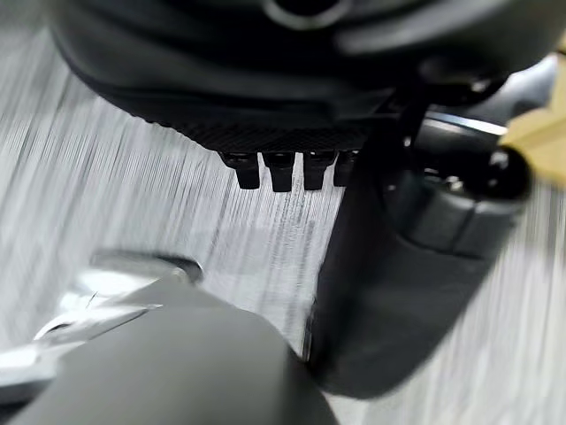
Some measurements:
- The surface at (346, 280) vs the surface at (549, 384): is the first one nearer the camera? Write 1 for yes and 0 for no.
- 1
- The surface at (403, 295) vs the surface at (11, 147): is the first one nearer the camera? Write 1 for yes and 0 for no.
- 1
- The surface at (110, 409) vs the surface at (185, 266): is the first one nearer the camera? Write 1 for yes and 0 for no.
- 1
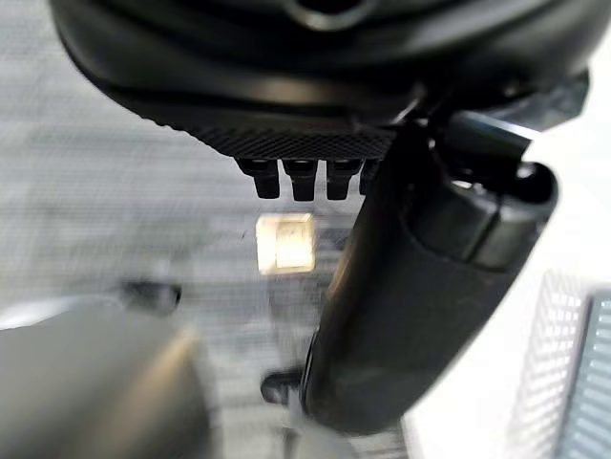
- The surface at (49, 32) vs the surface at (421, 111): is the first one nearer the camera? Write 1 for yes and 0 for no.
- 0
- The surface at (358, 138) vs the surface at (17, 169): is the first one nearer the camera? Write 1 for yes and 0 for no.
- 1
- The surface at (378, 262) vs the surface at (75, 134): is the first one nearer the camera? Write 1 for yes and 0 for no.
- 1
